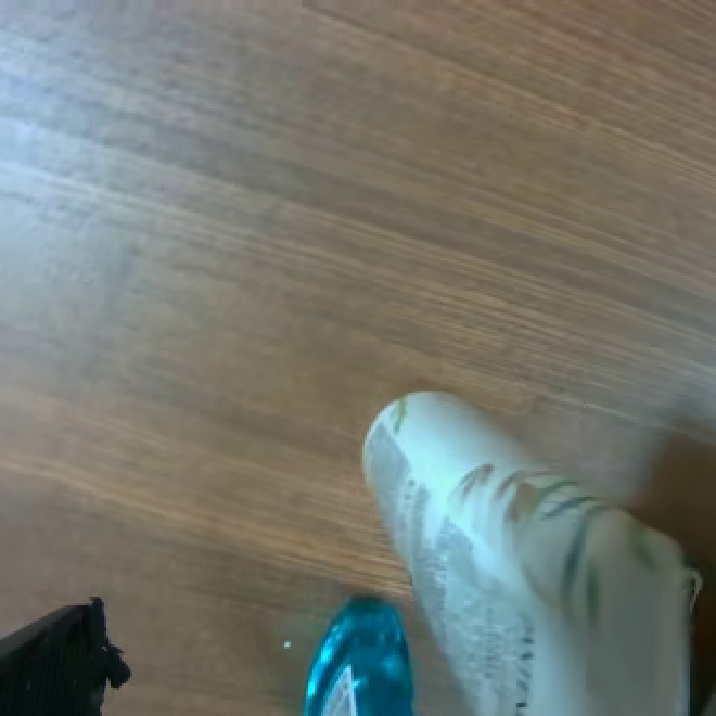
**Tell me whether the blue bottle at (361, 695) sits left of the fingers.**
Yes

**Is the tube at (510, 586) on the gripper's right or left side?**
Right

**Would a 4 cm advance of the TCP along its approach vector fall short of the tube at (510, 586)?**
No

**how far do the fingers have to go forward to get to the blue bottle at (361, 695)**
About 10.0 cm

